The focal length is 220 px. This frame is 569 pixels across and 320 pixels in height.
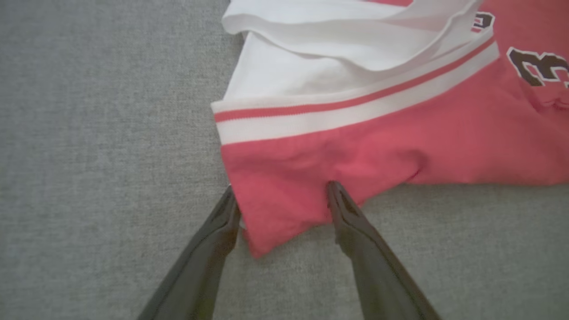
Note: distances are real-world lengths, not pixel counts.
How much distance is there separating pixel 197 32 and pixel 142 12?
35mm

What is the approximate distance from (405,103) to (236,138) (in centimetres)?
8.8

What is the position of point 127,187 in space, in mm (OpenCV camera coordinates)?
(-69, 8, 94)

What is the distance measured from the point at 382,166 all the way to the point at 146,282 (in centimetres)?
11.7

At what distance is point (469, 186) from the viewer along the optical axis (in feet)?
0.413

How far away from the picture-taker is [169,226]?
0.094 m

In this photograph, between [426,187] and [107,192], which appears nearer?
[107,192]

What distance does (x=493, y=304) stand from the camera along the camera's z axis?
115mm

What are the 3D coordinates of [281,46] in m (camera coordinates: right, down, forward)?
(-0.002, -0.064, 0.112)

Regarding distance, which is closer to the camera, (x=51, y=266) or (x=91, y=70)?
(x=51, y=266)

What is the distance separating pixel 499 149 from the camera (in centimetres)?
10.8

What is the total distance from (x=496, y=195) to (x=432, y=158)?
6.8 centimetres

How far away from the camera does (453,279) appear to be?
0.112 metres

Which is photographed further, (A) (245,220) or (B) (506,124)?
(B) (506,124)

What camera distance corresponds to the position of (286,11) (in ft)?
0.359

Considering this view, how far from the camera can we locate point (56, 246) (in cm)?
8.5

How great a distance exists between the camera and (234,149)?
0.096 meters

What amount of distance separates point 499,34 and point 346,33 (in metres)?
0.154

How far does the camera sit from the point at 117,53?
11.0 centimetres

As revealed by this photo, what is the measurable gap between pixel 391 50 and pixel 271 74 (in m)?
0.063

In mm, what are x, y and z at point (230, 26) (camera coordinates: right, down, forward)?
(-29, -76, 114)
